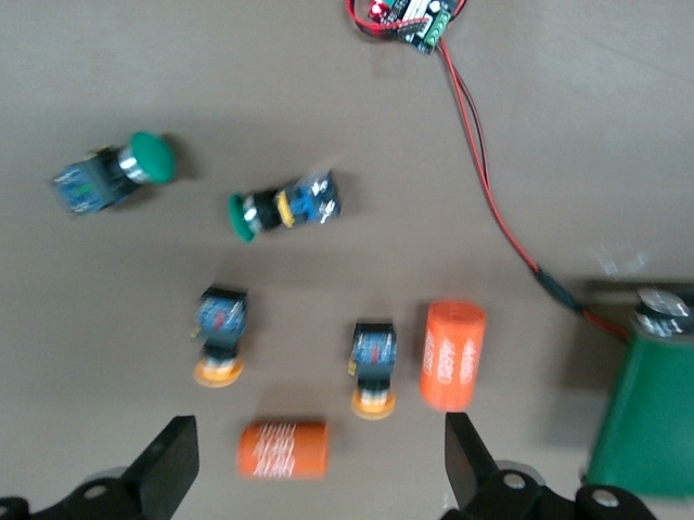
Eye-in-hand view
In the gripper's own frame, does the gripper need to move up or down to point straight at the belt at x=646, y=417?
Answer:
down
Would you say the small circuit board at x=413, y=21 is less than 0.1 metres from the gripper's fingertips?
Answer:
no
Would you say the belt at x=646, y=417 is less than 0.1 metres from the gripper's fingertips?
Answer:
no
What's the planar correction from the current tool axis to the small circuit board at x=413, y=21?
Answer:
0.051 metres to the right and 0.209 metres up
